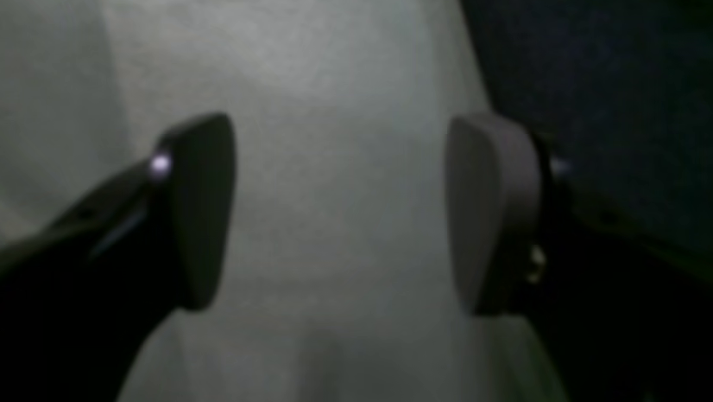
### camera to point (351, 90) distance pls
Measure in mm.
I'd say 193 millimetres.

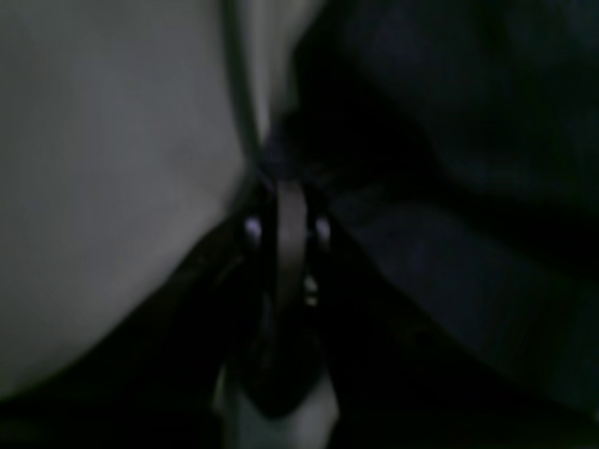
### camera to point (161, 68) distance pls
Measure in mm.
I'd say 99 millimetres.

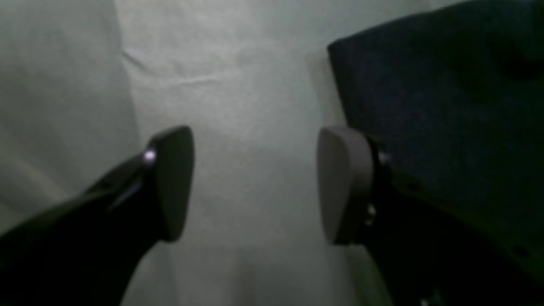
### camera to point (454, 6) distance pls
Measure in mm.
I'd say 198 millimetres.

